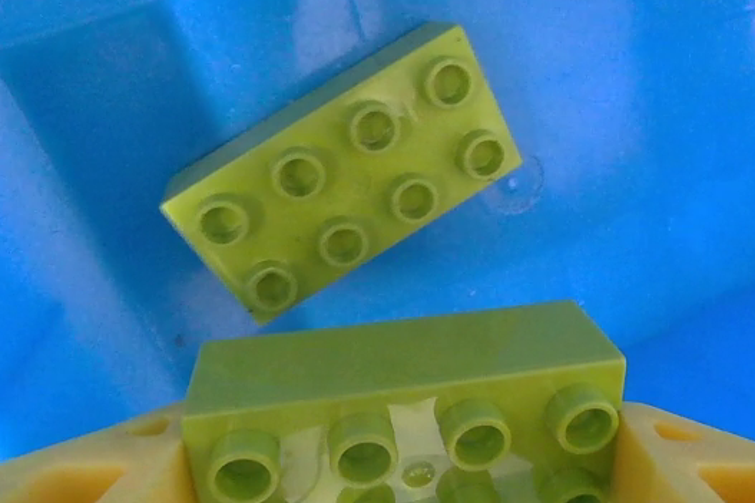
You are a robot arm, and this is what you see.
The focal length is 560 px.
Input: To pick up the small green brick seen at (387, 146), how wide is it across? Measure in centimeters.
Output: Approximately 3.4 centimeters.
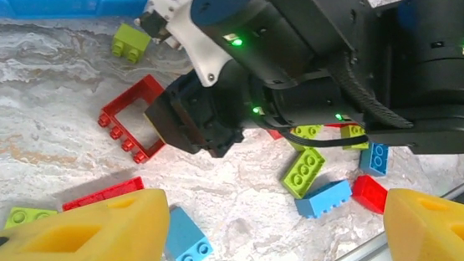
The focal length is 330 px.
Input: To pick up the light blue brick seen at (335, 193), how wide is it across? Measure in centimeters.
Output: Approximately 2.7 centimeters.
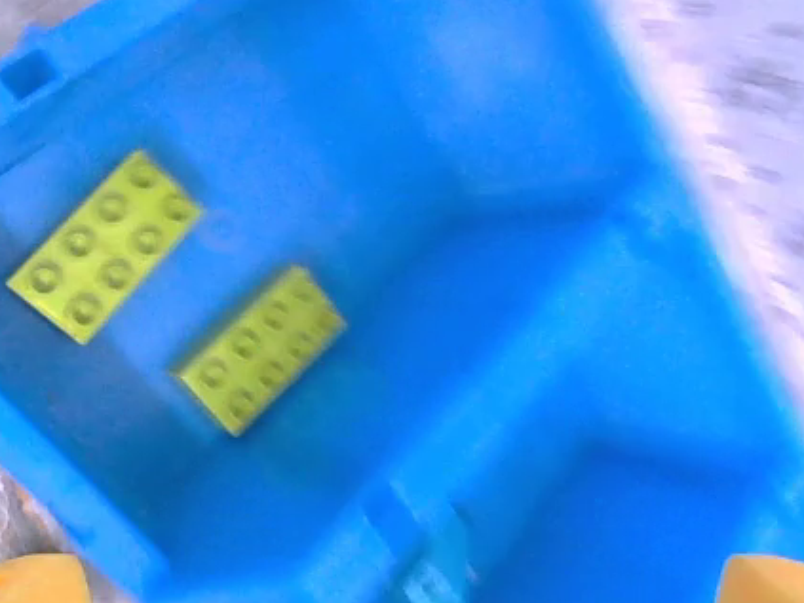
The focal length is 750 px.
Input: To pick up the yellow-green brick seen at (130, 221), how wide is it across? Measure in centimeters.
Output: Approximately 3.2 centimeters.
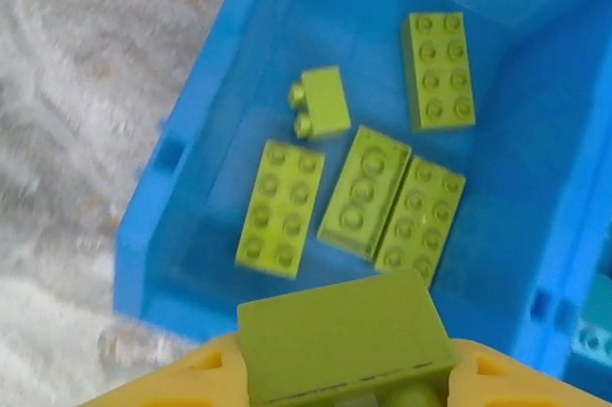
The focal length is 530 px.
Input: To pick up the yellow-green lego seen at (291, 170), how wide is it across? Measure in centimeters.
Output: Approximately 3.1 centimeters.
